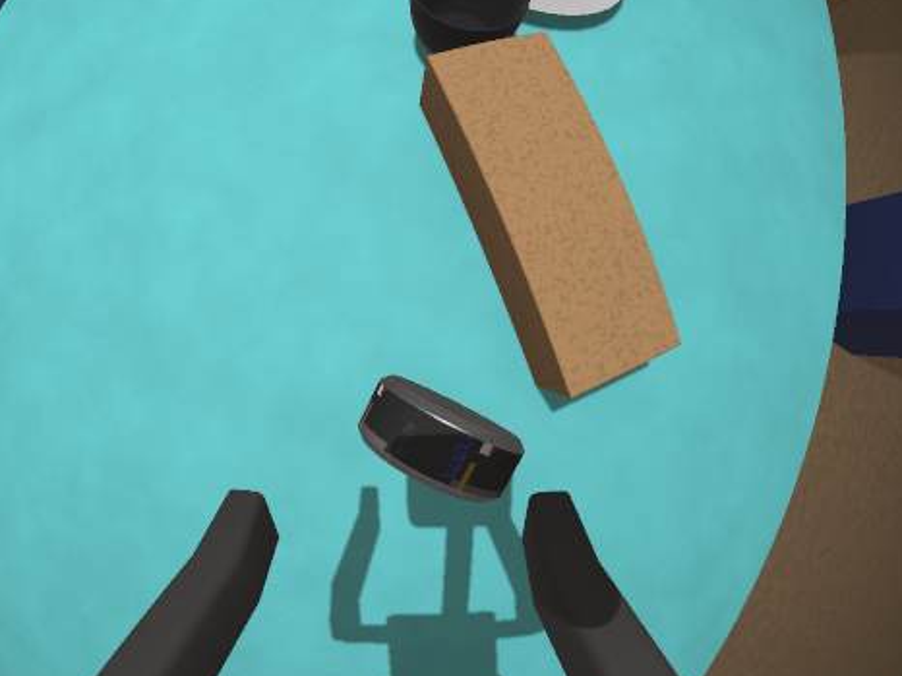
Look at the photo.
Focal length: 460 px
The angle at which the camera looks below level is 82 degrees.
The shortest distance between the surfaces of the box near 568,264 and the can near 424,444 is 33 millimeters.
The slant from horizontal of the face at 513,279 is 90 degrees.
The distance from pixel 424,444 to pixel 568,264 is 115 millimeters.
